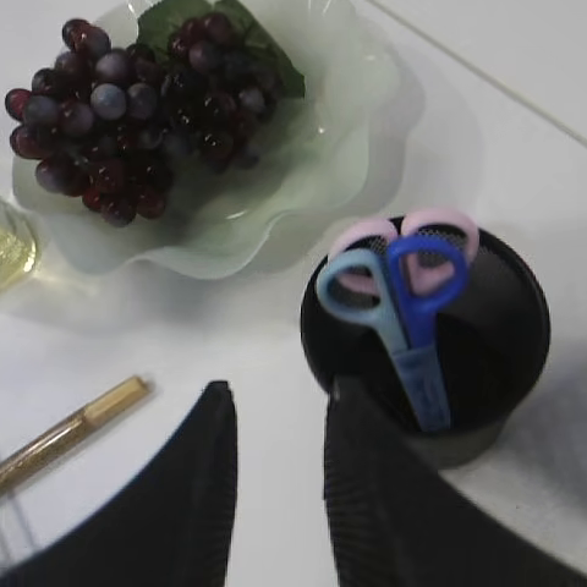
**Question:** lateral delta fingertips to the scissors at x=404, y=307
(Unit: centimeters)
**Answer:** right 4.8

**Question:** Is the scissors at x=404, y=307 beyond where the jaws end up after a 20 centimetres advance along their pointing direction?
**Answer:** no

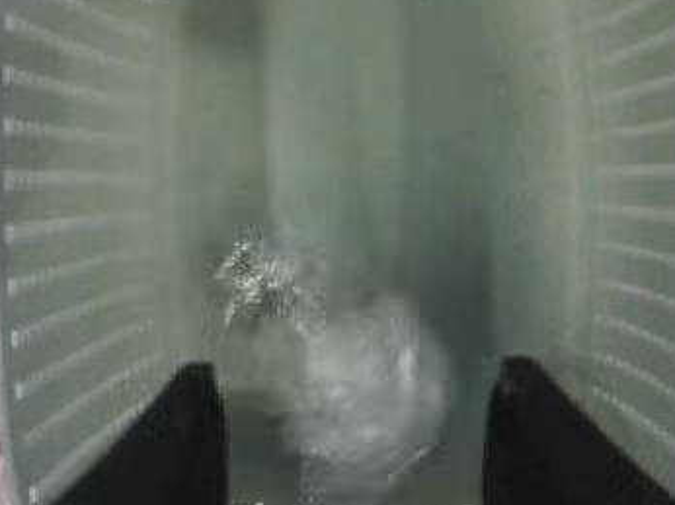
**Question:** Is the crumpled plastic sheet at x=342, y=371 beyond where the jaws end up after a 20 centimetres advance along their pointing direction?
**Answer:** no

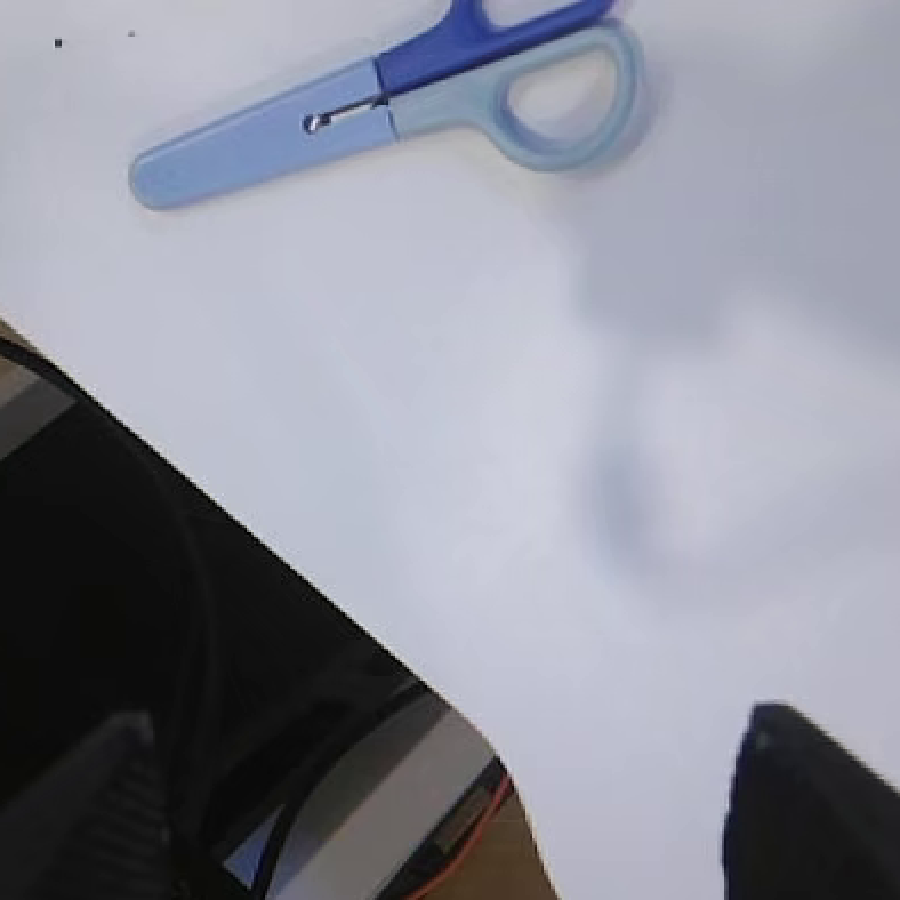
**Question:** Is the blue scissors at x=403, y=103 beyond where the jaws end up after a 30 centimetres advance along their pointing direction?
**Answer:** no

